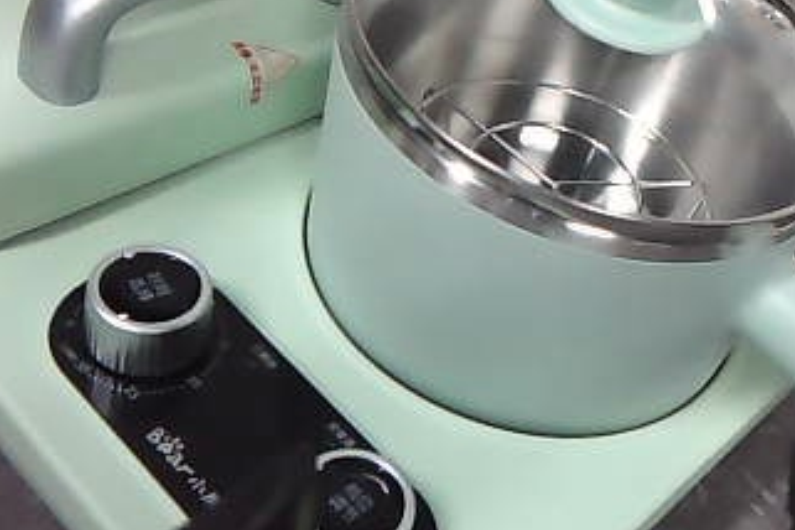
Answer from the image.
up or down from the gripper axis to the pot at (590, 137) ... down
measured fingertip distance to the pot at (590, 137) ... 27.3 cm
